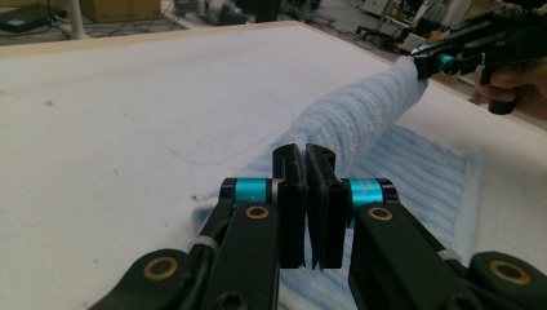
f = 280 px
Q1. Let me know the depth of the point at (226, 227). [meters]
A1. 0.07 meters

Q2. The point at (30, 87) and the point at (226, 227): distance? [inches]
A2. 11 inches

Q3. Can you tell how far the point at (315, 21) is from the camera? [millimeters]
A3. 3361 millimeters

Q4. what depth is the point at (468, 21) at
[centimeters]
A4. 28 centimeters

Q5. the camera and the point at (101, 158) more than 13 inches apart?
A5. nope

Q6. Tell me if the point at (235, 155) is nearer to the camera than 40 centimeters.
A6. yep

